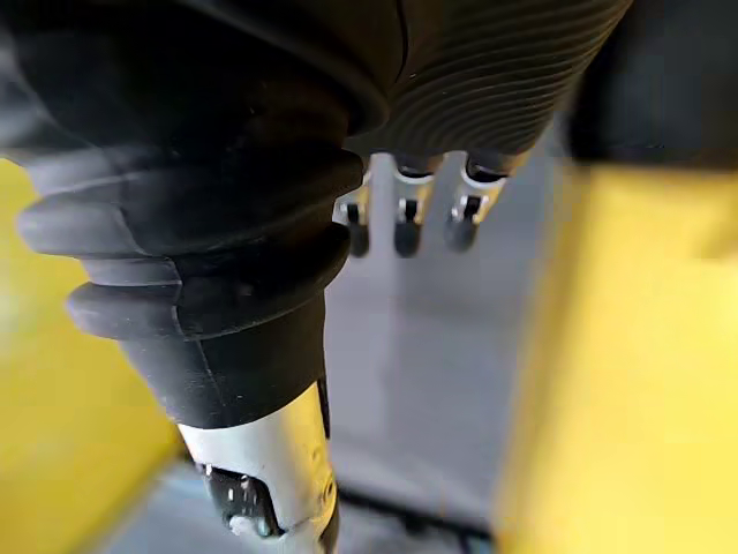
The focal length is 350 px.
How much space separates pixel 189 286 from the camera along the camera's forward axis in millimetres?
58

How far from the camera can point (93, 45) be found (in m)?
0.037

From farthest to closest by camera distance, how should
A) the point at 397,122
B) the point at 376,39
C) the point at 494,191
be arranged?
the point at 494,191
the point at 397,122
the point at 376,39

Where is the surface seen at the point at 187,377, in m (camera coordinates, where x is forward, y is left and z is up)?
(0.069, 0.034, -0.017)

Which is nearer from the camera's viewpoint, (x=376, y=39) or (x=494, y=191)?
(x=376, y=39)

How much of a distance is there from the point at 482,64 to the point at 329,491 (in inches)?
4.33

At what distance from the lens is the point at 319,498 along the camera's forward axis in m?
0.095

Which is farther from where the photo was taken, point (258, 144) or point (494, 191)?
point (494, 191)

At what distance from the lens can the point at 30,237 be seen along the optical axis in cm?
5.6

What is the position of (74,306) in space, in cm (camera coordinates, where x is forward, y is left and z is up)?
(6.2, 5.1, -0.3)

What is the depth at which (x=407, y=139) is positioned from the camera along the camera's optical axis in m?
0.084

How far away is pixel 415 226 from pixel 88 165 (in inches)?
6.09

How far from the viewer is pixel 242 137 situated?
5.0 centimetres

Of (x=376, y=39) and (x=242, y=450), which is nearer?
(x=376, y=39)

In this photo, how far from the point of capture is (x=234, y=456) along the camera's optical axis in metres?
0.080

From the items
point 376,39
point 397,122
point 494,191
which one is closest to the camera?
point 376,39

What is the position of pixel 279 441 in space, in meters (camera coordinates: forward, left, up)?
(0.083, 0.019, -0.036)

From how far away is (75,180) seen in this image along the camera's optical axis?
0.051m

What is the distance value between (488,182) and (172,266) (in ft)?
0.384

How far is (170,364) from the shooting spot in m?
0.067

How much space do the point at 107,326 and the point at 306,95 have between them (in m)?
0.051
